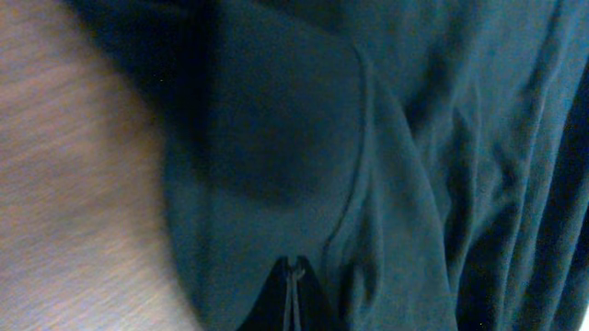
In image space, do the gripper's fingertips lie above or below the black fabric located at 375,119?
The gripper's fingertips appear below the black fabric located at 375,119 in the picture.
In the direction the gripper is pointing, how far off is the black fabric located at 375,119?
The black fabric located at 375,119: 75 mm.
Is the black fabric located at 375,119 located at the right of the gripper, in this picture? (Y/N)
Y
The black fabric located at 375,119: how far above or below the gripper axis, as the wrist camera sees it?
27 mm up in the tool frame.
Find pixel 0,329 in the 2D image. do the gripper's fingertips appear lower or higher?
The gripper's fingertips are higher in the 2D image.
